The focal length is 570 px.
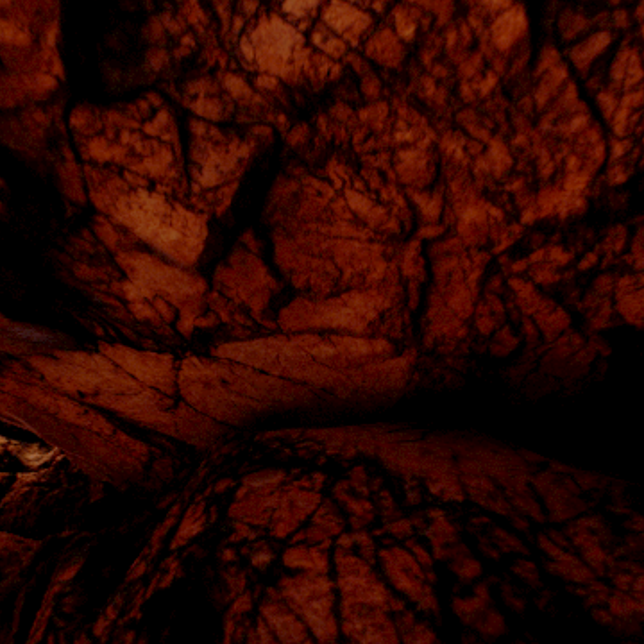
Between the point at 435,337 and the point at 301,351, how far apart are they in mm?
1954

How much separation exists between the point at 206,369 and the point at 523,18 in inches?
244

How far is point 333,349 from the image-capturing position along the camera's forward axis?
26.3ft

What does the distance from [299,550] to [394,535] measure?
1.01 metres

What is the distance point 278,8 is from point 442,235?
272 centimetres

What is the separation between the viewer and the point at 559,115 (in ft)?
18.6

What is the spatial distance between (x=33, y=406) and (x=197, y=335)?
5.74 metres

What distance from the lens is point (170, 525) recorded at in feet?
23.1

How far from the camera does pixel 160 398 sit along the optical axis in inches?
398

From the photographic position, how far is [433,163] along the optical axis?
6119 mm

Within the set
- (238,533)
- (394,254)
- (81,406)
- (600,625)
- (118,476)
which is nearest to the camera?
(600,625)

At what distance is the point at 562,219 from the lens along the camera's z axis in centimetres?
625

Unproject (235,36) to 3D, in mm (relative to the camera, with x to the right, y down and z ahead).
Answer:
(-828, -2672, 5892)

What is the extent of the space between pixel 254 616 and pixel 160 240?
4571 millimetres

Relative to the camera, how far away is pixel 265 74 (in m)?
5.97

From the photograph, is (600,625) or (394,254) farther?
(394,254)

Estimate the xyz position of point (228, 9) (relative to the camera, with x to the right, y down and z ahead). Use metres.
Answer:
(-0.88, -2.87, 5.81)

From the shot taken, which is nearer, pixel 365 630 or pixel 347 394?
pixel 365 630

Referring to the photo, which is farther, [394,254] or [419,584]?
[394,254]

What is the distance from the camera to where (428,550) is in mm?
5186

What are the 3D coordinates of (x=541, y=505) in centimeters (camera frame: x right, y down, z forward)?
(228, 192, 574)

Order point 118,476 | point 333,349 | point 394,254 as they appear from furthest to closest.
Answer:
point 118,476 → point 333,349 → point 394,254

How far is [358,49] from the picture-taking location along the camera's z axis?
18.6 feet
